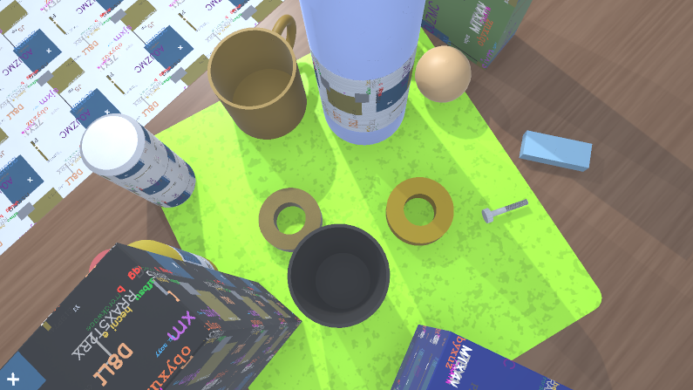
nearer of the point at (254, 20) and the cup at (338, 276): cup at (338, 276)
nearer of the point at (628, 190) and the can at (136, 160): can at (136, 160)
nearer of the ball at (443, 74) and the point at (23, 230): ball at (443, 74)
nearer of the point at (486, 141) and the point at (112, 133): point at (112, 133)
